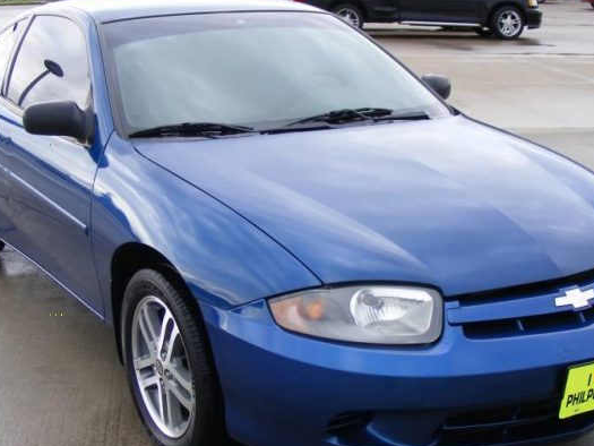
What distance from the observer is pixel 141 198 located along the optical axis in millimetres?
3227

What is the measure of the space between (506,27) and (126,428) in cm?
1969

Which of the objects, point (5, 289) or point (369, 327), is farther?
point (5, 289)

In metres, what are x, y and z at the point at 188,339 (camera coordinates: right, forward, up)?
(-0.34, 2.91, -0.36)

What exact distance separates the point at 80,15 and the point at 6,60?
0.81 meters

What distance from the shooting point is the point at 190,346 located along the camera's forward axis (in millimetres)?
2901

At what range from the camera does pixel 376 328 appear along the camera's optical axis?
264 cm

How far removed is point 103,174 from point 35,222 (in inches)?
30.9

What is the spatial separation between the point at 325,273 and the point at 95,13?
2.09m

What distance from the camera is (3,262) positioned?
5.54m

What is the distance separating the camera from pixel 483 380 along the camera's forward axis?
2.56 metres

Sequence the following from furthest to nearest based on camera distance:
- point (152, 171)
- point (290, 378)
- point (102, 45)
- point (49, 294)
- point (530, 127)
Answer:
point (530, 127) > point (49, 294) > point (102, 45) > point (152, 171) > point (290, 378)

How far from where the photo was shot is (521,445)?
2738 mm

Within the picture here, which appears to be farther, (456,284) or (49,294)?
(49,294)

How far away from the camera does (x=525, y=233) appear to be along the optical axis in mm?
2933

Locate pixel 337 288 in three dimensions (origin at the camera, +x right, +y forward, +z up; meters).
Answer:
(0.11, 2.67, -0.18)

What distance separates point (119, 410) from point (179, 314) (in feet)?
2.91

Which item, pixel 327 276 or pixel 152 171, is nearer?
pixel 327 276

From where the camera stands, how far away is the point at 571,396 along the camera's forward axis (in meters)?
2.71

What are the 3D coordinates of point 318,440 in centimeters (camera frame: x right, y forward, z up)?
(6, 267, -62)

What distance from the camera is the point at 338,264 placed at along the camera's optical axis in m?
2.72

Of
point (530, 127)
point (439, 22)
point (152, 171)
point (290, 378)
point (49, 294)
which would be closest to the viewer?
point (290, 378)

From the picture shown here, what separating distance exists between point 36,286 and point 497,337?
3.16 meters
